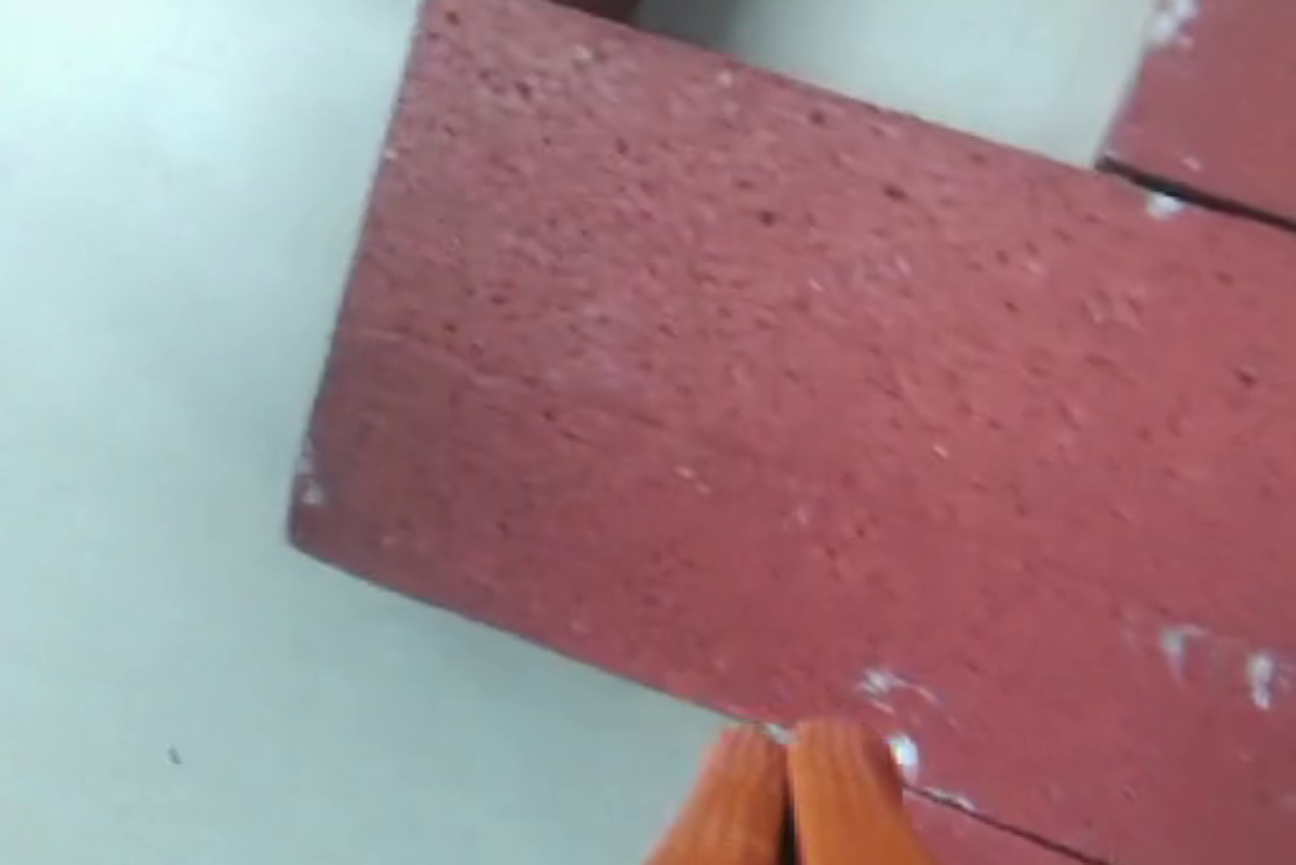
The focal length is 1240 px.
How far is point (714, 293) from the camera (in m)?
0.230
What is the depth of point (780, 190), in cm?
22.5
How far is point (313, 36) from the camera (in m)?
0.285
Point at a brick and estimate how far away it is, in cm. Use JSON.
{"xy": [787, 402], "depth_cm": 23.0}
